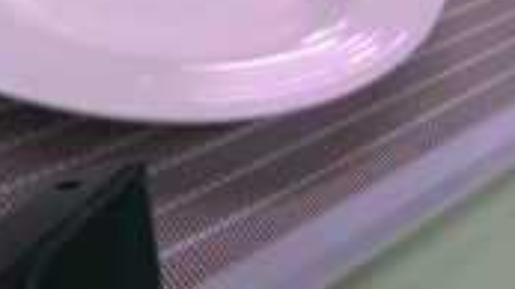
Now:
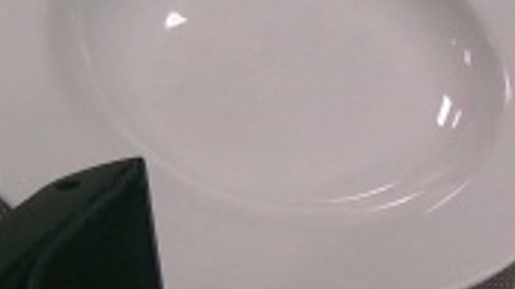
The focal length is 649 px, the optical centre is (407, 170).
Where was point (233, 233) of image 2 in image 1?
[63, 52]
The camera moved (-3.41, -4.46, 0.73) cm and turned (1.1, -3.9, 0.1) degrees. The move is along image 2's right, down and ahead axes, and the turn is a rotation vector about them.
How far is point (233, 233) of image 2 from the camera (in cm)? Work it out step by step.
Match in image 1: (63, 52)
Lens distortion: small
Corrected for the turn = (63, 52) rotated by (-1.1, 3.9, -0.1) degrees = (119, 69)
Shift in y = 69 − 233 = -164 px
Pixels from centre = 69 − 170 = -101 px
Depth = (focal length × move down − pixels from centre × move ahead) ÷ shift = (649 × (-4.46) − (-101) × 0.73) ÷ (-164) = (-2894.54 − (-73.73)) ÷ (-164) = -2820.81 ÷ (-164) = 17.2 cm
